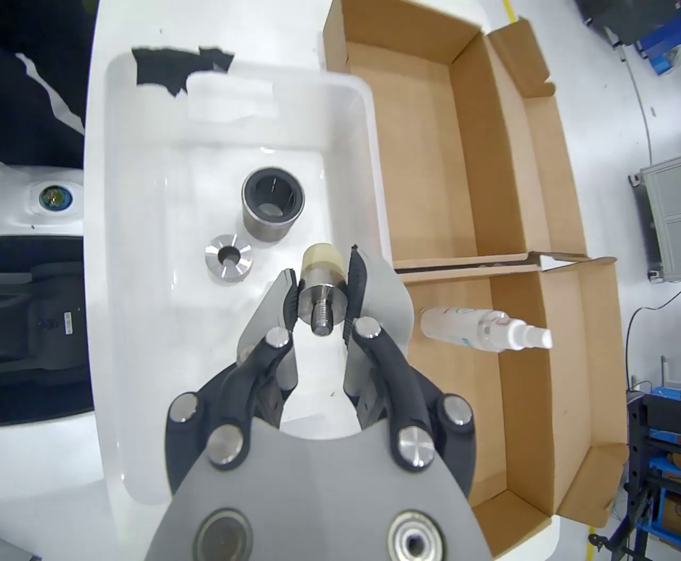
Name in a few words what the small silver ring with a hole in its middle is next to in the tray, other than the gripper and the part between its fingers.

A hollow, dark-lined metal cylinder

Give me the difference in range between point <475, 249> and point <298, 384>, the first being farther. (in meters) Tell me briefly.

That's about 0.085 meters.

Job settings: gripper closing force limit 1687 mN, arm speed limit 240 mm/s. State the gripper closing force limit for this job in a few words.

1687 mN

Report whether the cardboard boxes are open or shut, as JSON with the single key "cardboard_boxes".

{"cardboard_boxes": "open"}

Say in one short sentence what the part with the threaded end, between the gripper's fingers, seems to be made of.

It seems to be mostly metal, with a cream-coloured part at one end that looks like plastic.

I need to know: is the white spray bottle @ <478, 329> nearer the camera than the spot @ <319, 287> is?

no

